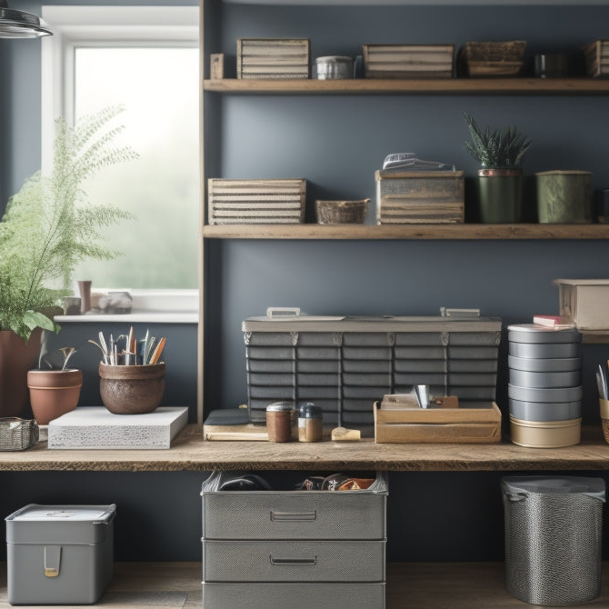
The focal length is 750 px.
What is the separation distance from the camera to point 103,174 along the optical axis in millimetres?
3153

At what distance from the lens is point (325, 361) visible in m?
2.71

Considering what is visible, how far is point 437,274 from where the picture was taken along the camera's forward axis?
2952 millimetres

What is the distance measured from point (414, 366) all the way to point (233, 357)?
75 cm

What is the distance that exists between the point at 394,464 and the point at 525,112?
1493mm

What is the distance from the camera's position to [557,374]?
2525 millimetres

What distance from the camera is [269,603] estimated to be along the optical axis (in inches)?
94.3

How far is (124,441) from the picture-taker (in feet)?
8.30

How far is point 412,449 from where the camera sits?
2.48 metres

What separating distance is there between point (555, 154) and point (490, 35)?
53cm

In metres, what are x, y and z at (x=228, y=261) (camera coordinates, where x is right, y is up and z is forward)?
(-0.30, 0.17, 2.98)

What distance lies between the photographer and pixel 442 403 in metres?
2.62

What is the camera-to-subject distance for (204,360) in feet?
9.46

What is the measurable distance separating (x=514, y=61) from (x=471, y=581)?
1914 millimetres

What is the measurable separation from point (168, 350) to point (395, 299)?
936 mm

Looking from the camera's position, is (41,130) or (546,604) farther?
(41,130)

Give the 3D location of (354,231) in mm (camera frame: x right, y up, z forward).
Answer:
(182, 263, 2686)

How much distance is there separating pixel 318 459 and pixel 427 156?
1297 millimetres

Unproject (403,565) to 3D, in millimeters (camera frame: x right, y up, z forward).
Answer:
(386, -1024, 2918)

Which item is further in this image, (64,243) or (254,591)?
(64,243)
